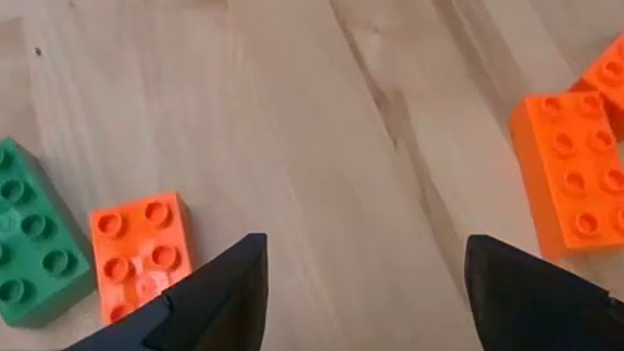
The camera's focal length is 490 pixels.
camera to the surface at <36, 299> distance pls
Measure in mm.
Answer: Seen from the camera, the surface at <36, 299> lies at a depth of 162 mm.
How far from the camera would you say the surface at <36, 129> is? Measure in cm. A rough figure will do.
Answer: Looking through the camera, the surface at <36, 129> is about 20 cm away.
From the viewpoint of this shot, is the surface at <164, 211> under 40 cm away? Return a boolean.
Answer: true
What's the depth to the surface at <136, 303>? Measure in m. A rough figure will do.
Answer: The distance from the camera to the surface at <136, 303> is 0.16 m.
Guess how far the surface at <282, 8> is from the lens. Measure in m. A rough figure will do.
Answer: From the lens, the surface at <282, 8> is about 0.23 m away.
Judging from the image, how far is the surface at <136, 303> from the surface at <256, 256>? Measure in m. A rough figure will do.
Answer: The surface at <136, 303> and the surface at <256, 256> are 0.09 m apart.
